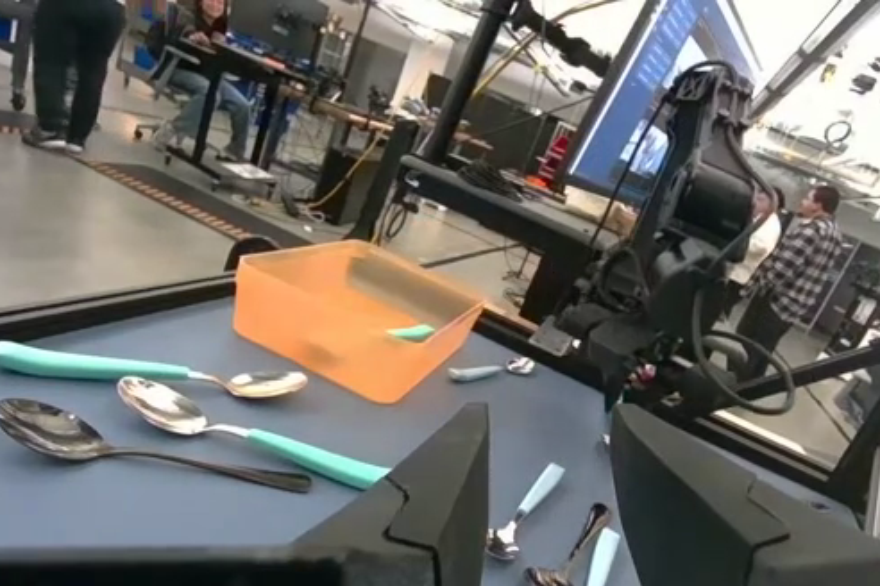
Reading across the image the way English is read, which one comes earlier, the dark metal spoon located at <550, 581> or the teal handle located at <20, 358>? the teal handle
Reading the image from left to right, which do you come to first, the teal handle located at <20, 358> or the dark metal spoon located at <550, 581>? the teal handle
